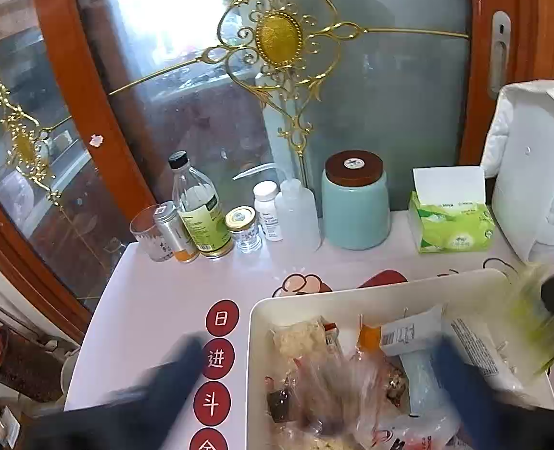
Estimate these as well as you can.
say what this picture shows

A pale pink table with bottles, jars and a pack of tissues along the back, and an open bin of packaged items in front.

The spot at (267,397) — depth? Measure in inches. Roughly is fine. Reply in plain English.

The depth is 12 inches.

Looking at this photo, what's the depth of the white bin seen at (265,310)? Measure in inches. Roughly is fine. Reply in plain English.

Around 13 inches.

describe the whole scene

A pale pink table with red circles bearing Chinese characters stands against wood-framed glass doors with ornate gold metalwork. Bottles, small jars, a teal canister and a green tissue pack are lined up at the back. In front is an off-white bin full of plastic-wrapped items, with blurry dark shapes at the bottom of the view.

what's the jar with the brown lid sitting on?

It's sitting on the pale pink table, near the glass doors.

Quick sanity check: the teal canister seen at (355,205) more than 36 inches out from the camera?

Nope

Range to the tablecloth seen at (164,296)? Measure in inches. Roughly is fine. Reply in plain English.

About 19 inches.

